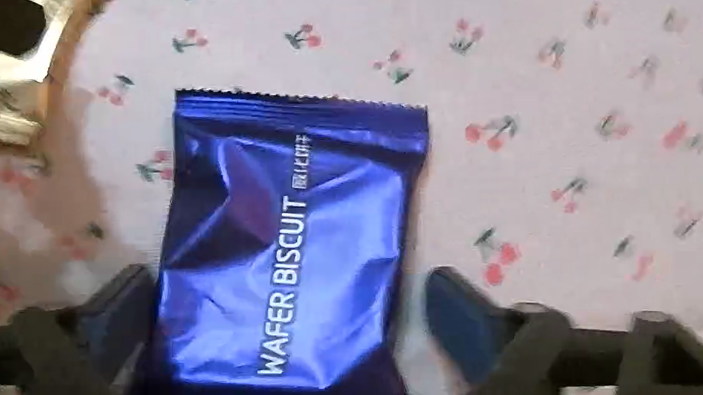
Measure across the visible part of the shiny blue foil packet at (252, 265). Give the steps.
True span ≈ 6.0 cm
Edge pixels: (160, 260), (399, 273)
Span in pixels = sqrt((399 - 160)^2 + (273 - 260)^2) = 239 px
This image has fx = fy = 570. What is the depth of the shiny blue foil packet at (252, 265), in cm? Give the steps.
Depth = focal length * true span / span in pixels = 570 * 6.0 / 239 = 14.3 cm
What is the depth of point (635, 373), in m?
0.067
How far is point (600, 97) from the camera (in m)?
0.181
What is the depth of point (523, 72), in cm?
18.6
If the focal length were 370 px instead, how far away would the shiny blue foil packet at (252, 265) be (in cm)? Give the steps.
Depth = focal length * true span / span in pixels = 370 * 6.0 / 239 = 9.3 cm
